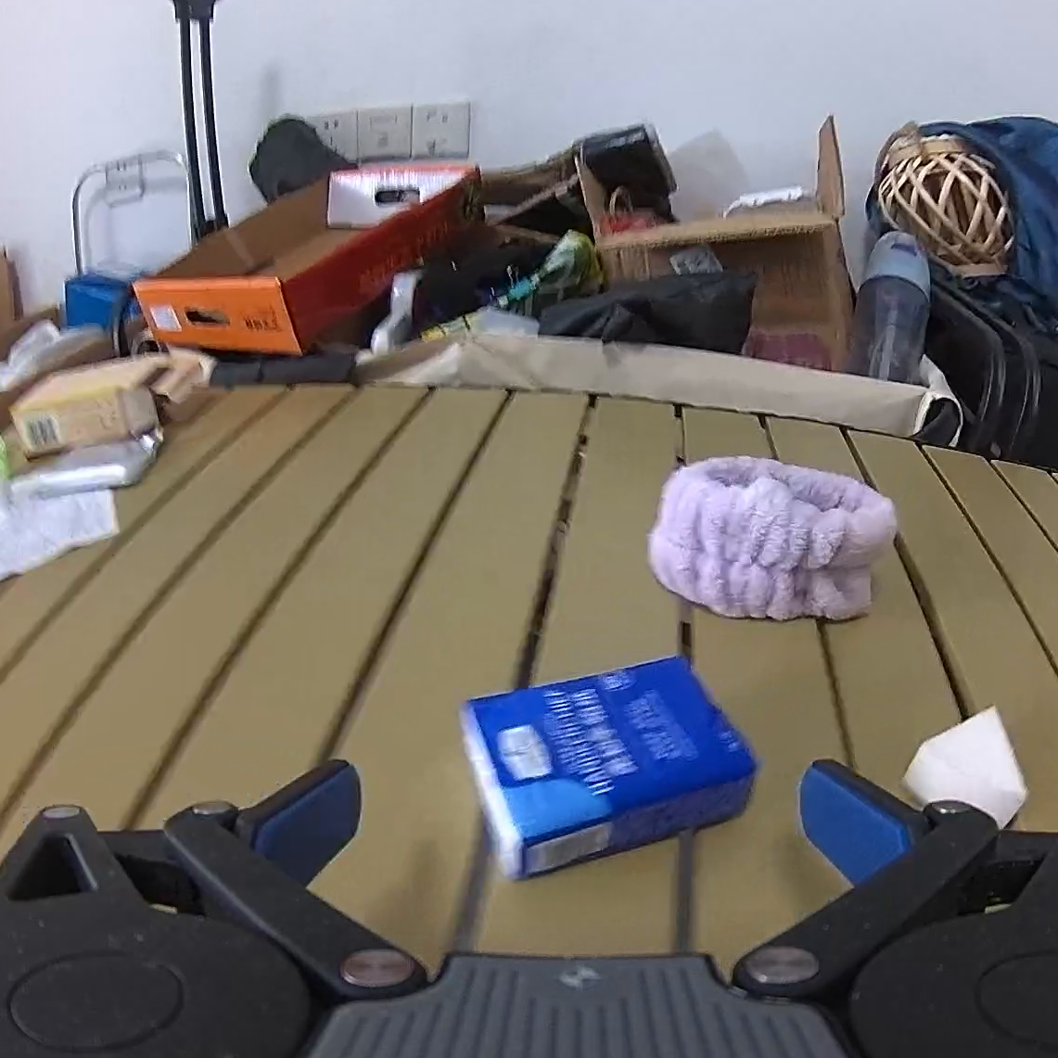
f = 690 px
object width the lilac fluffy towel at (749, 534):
9 centimeters
